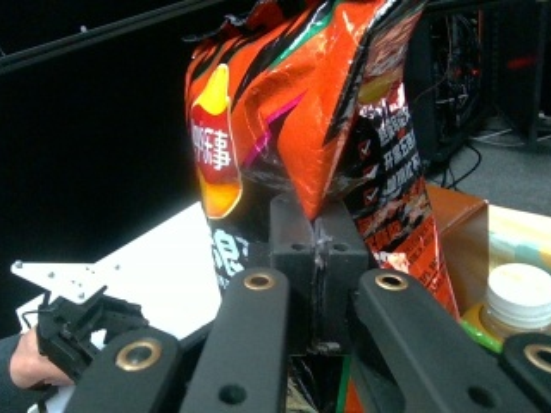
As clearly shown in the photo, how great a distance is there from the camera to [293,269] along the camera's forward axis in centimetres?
8.1

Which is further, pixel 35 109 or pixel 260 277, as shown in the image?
pixel 35 109

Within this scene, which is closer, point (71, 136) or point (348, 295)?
point (348, 295)

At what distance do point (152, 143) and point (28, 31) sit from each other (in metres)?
0.466

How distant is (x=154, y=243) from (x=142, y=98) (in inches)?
31.41

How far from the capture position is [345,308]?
0.082m

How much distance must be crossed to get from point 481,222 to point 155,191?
4.145 ft

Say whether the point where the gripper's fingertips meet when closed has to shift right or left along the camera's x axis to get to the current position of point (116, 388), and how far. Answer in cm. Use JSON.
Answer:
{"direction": "left", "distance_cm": 2.7}

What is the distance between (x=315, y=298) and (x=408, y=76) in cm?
162.2

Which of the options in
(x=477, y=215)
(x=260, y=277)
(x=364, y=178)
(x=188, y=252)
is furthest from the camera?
(x=188, y=252)

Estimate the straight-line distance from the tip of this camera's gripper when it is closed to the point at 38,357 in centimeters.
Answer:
38.1

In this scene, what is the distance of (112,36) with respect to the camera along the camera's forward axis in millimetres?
1111

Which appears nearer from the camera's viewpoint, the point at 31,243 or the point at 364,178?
the point at 364,178

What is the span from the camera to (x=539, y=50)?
1396mm

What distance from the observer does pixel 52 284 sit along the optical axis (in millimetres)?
349

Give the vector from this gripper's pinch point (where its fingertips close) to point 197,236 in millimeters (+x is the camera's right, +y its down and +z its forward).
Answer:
(-140, 45, 524)

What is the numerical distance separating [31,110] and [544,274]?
1.245 metres

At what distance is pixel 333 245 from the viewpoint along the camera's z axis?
8.2 cm

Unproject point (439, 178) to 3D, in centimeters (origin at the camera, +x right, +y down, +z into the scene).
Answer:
(76.8, -13.3, 176.5)

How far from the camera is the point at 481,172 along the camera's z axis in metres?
1.712

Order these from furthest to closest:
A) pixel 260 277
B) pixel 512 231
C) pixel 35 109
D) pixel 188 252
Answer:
1. pixel 35 109
2. pixel 188 252
3. pixel 512 231
4. pixel 260 277

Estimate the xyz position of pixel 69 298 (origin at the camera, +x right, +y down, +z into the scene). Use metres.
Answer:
(-0.197, 0.088, 0.351)

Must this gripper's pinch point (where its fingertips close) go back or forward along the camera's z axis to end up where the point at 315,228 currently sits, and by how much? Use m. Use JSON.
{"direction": "back", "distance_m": 0.021}

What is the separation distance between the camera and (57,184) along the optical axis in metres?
1.155

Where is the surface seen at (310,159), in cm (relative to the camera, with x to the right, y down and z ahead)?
(0.9, -1.2, 9.2)

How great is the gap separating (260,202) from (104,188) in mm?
1258

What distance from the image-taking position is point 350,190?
0.362 feet
